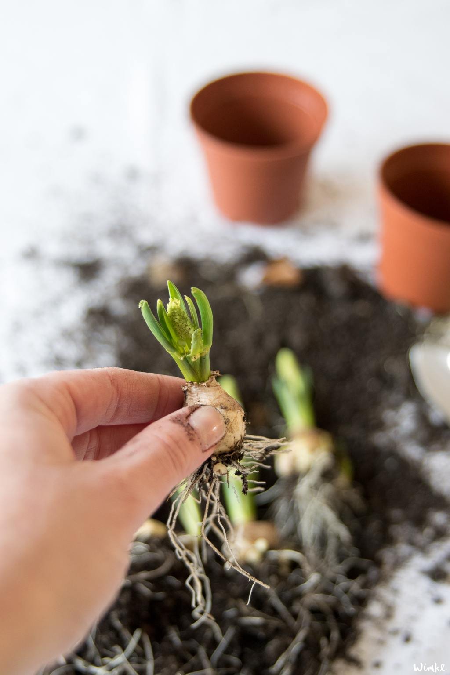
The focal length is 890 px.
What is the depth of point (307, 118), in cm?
59.4
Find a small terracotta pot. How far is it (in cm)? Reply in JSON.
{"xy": [258, 142], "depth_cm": 61.9}
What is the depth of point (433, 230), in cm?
50.4
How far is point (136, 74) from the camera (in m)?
0.731
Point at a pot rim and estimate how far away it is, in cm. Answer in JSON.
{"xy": [260, 150], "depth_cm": 59.7}
